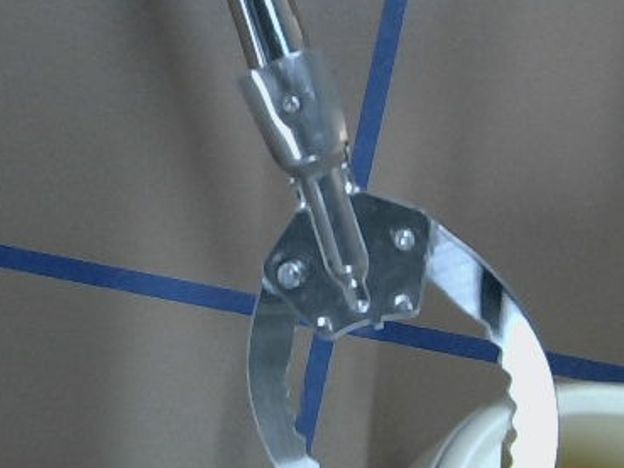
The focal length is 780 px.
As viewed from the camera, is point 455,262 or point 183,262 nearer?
point 455,262

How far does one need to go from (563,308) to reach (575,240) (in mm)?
31

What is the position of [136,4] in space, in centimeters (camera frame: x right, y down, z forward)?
(-7.7, -10.0, 34.2)

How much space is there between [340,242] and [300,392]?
0.509 ft

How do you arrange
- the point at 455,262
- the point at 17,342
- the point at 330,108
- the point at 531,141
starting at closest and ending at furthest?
the point at 330,108 < the point at 455,262 < the point at 17,342 < the point at 531,141

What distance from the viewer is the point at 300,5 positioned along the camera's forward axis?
0.351m

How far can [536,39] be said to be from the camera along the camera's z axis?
0.363 m

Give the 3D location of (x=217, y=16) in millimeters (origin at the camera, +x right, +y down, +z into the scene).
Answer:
(-42, -95, 346)

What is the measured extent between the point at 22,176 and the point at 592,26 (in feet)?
0.862

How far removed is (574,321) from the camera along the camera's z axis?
14.47 inches

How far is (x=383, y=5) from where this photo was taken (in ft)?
1.164

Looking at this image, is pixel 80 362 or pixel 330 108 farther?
pixel 80 362

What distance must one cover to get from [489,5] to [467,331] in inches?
5.78

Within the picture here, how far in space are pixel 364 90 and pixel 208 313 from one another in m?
0.121

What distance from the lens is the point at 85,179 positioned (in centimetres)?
34.0

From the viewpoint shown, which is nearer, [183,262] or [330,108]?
[330,108]

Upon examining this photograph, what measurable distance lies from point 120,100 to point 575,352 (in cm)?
23.6

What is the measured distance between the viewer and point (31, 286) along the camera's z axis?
1.109 ft

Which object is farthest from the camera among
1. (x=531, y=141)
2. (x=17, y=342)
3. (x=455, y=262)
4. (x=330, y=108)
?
(x=531, y=141)

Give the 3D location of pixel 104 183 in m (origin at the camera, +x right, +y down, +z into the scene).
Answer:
(-0.092, -0.022, 0.341)

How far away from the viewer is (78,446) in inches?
13.43

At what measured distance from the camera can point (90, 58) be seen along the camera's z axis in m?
0.340

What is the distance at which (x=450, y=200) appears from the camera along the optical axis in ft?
1.180
